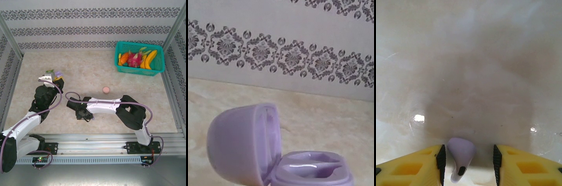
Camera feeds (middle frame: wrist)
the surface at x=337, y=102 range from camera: 24 inches
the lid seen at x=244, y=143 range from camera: 3 inches
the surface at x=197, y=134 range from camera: 17 inches
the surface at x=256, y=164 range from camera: 3 inches
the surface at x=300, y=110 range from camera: 22 inches
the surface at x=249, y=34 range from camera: 21 inches
